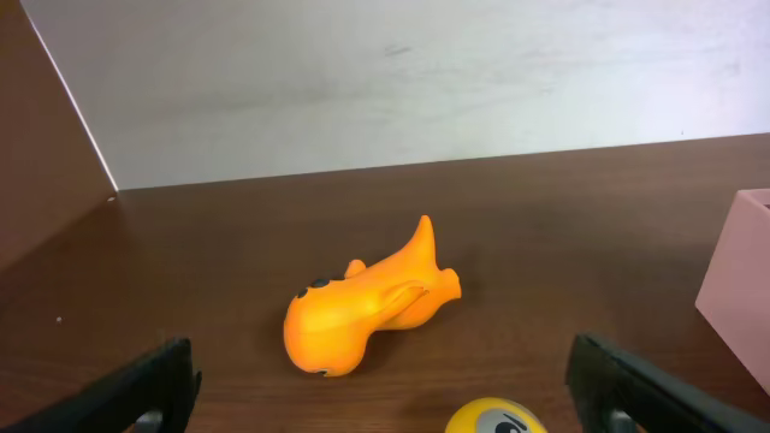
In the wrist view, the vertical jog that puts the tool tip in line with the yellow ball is 0.10 metres down.
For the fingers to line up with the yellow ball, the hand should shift 0.05 metres to the right.
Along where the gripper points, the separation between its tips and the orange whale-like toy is 0.16 metres.
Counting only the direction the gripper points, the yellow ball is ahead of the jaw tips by 0.06 metres.
